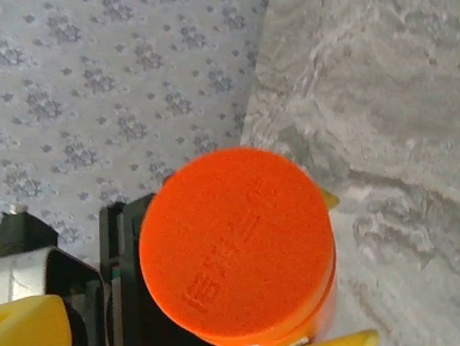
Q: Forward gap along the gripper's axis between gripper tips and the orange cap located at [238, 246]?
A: 1.4 centimeters
